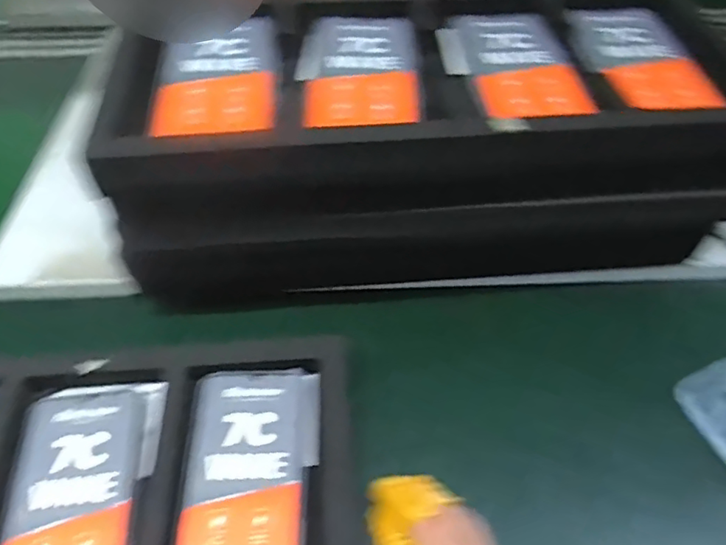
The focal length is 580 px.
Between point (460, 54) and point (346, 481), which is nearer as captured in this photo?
point (346, 481)

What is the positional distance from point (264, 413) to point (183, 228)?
0.143 meters

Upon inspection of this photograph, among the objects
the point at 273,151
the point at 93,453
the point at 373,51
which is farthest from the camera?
the point at 373,51

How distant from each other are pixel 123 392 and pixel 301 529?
0.167 meters

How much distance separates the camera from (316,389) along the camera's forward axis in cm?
44.1

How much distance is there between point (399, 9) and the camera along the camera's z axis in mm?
496

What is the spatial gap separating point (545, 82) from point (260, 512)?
367 mm

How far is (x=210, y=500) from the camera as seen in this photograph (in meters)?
0.383

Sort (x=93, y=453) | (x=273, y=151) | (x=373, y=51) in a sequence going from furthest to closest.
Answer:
(x=373, y=51) → (x=93, y=453) → (x=273, y=151)

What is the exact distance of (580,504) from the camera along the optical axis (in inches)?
18.13

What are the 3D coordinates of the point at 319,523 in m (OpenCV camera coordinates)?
(-0.028, 0.163, 0.377)

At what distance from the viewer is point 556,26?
487 millimetres

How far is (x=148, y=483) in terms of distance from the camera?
15.32 inches

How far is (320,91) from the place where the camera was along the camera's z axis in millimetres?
423

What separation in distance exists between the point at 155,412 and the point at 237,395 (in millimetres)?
58

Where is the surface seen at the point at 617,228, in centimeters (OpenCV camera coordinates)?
(20.3, -3.5, 45.9)

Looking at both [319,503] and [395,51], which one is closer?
[319,503]

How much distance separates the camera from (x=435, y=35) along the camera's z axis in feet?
1.611

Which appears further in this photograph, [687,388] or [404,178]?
[687,388]

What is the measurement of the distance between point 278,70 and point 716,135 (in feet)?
1.034

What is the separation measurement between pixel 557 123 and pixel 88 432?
38.3 centimetres

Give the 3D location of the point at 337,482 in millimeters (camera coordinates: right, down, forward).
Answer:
(-17, 143, 395)

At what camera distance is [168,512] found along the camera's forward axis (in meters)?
0.378
